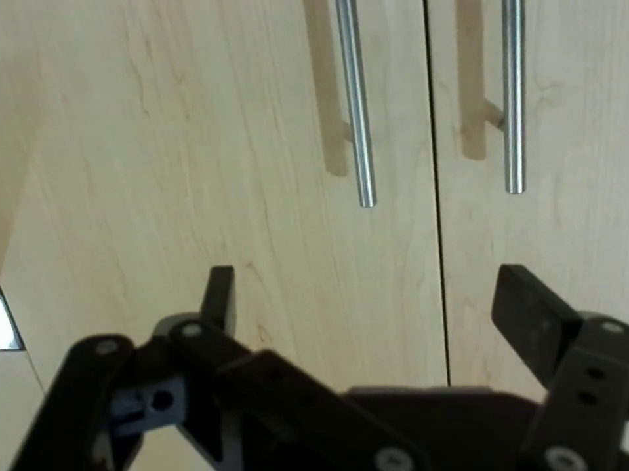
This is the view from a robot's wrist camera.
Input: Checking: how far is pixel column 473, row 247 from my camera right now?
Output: 35.8 centimeters
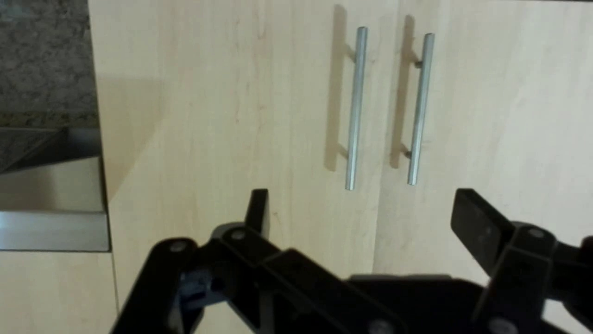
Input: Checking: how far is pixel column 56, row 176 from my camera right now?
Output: 44.7 centimeters
